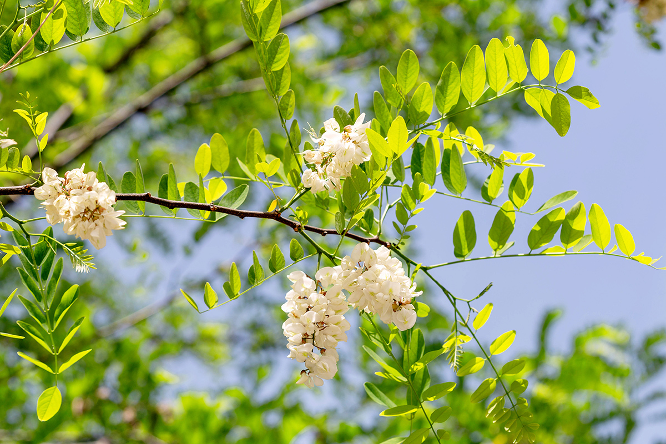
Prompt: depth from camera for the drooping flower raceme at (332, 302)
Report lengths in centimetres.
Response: 37 centimetres, roughly.

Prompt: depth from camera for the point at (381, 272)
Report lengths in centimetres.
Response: 36 centimetres, roughly.

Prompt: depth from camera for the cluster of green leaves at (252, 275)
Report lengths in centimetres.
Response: 42 centimetres, roughly.

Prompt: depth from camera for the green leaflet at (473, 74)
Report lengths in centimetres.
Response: 42 centimetres, roughly.

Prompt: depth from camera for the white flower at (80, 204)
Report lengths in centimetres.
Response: 36 centimetres, roughly.

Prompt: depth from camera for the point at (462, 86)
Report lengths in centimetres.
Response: 42 centimetres, roughly.

